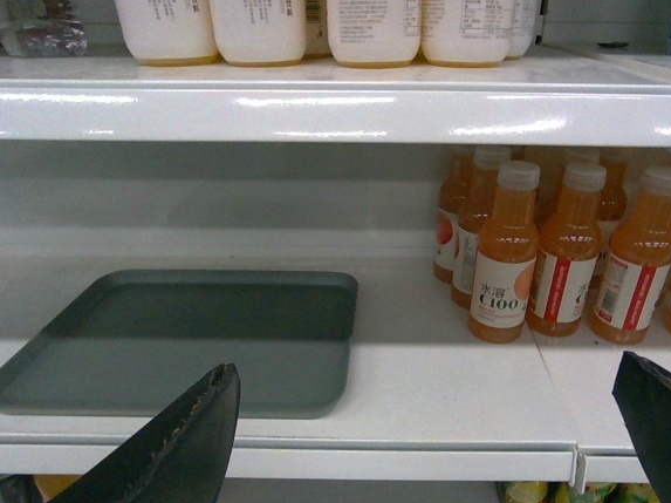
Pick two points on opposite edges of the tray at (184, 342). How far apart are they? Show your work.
Real size ≈ 34.9 cm
Edge pixels: (31, 340), (349, 345)
Size in pixels = √((349 − 31)² + (345 − 340)²) = 318 px
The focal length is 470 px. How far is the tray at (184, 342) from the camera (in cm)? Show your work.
Distance = focal length × real size ÷ size in pixels = 470 × 34.9 ÷ 318 = 51.6 cm
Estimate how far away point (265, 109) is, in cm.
25.1
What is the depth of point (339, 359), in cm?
49.4
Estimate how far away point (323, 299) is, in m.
0.60
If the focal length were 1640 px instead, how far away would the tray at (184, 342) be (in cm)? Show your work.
Distance = focal length × real size ÷ size in pixels = 1640 × 34.9 ÷ 318 = 180.0 cm
